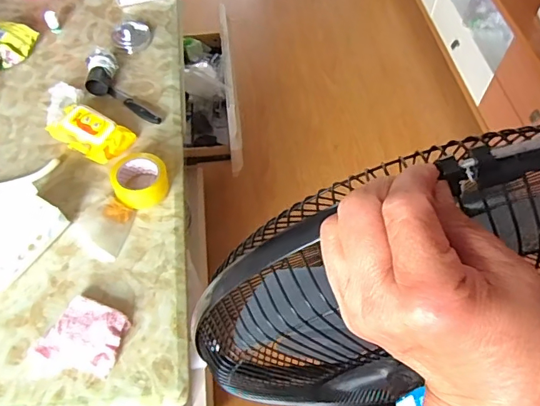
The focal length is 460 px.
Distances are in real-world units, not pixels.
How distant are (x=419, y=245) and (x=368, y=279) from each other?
27mm

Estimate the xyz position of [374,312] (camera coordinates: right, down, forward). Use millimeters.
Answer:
(44, 46, 193)

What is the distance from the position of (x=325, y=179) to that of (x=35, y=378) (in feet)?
3.12

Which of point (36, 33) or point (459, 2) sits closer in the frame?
point (36, 33)

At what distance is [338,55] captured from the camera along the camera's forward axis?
1777mm

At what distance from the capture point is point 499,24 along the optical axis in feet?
4.69

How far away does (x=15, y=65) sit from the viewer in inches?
44.18

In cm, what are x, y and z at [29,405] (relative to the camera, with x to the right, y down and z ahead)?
(-37.7, 31.7, 72.8)

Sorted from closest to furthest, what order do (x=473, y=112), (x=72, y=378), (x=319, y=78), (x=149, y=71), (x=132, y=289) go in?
(x=72, y=378)
(x=132, y=289)
(x=149, y=71)
(x=473, y=112)
(x=319, y=78)

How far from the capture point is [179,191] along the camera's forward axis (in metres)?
0.94

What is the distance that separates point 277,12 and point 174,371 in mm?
1554

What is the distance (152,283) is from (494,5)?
51.95 inches

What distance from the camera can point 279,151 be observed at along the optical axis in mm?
1530

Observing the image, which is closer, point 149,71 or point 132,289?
point 132,289

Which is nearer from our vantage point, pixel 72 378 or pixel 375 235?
pixel 375 235

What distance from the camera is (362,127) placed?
159.0 centimetres

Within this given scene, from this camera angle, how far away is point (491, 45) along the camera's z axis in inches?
56.78

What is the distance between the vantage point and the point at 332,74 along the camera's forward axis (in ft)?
5.69

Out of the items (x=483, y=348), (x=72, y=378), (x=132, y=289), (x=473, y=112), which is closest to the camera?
(x=483, y=348)

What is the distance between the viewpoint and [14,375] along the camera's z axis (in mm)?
751

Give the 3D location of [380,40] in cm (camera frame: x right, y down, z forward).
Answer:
(42.6, -62.1, 178.0)

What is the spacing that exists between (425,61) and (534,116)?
57.0cm

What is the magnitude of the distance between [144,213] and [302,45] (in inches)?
45.59
